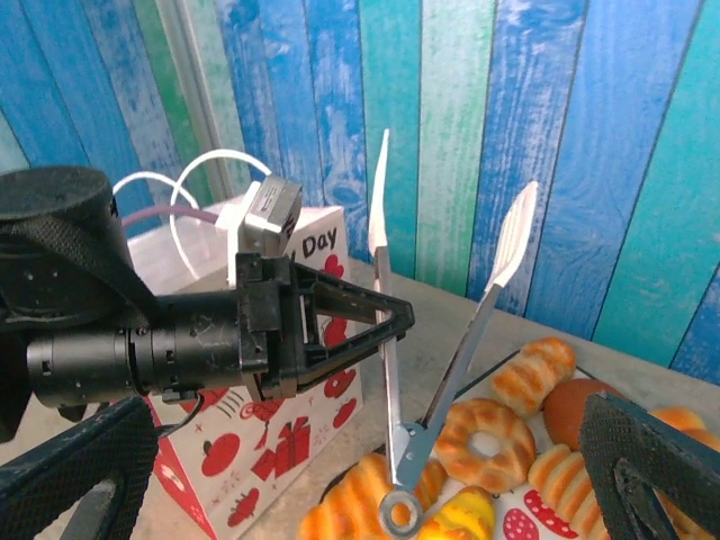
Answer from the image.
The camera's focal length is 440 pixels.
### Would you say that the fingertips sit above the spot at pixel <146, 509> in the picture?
yes

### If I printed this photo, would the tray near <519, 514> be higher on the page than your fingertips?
no

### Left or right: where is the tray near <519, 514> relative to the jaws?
right

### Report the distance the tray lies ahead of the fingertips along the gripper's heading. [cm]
19.3

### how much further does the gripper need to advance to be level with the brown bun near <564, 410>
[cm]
27.3

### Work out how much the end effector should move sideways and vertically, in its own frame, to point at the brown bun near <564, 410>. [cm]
21.0 right and 27.5 down

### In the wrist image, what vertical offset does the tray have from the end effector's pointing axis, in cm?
33.0 down

